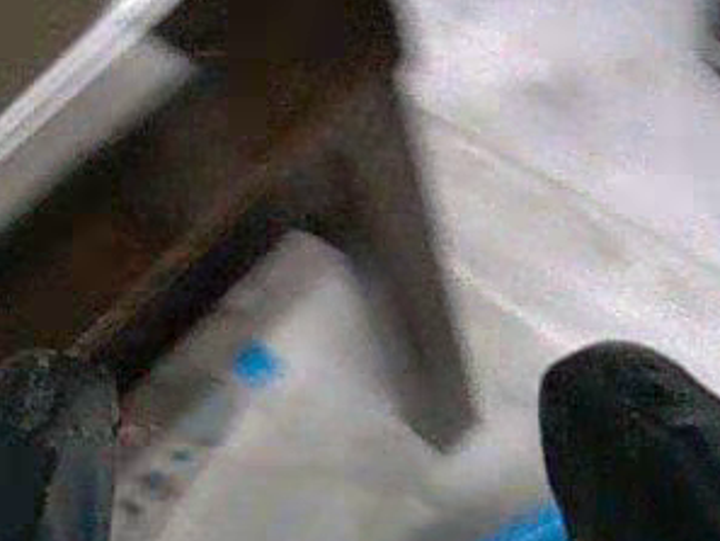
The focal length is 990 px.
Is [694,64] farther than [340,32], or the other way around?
[694,64]

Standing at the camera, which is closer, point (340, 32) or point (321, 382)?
point (340, 32)

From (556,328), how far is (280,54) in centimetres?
43.3

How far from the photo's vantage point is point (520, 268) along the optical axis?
2.477 feet

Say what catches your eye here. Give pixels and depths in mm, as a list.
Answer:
- dark stool leg (398,243): 462 mm

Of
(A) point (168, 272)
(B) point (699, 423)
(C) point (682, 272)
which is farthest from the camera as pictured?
(C) point (682, 272)

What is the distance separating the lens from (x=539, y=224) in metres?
0.77

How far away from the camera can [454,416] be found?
2.203 ft

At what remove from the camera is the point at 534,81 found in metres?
0.83

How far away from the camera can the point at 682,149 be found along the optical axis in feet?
2.54

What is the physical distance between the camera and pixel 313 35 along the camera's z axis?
351 millimetres

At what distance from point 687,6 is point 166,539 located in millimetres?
591

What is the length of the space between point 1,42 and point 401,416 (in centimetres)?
51.0

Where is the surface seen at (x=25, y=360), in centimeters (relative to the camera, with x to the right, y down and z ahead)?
(-3.0, 0.8, 8.4)

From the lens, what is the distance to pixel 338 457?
28.29 inches

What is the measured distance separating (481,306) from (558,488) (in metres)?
0.65

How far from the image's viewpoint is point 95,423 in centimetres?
8.6

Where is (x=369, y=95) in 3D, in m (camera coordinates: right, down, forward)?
(0.003, -0.061, 0.351)
